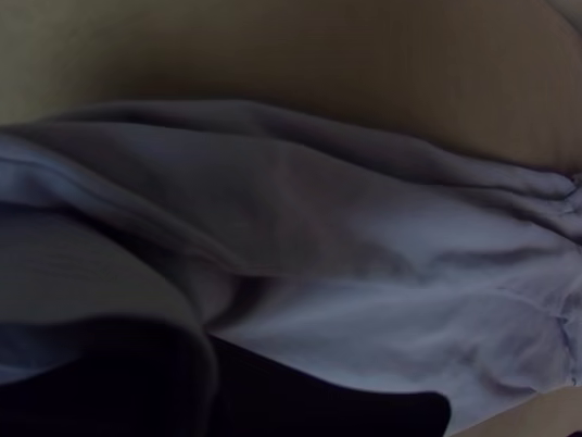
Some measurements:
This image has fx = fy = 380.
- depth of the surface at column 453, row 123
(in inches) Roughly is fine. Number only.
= 9
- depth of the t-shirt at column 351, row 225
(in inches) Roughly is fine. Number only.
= 7
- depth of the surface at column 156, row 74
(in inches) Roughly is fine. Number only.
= 6
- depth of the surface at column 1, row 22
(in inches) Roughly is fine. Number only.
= 5
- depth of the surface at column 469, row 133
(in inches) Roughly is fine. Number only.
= 9
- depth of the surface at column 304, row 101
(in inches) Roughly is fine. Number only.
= 7
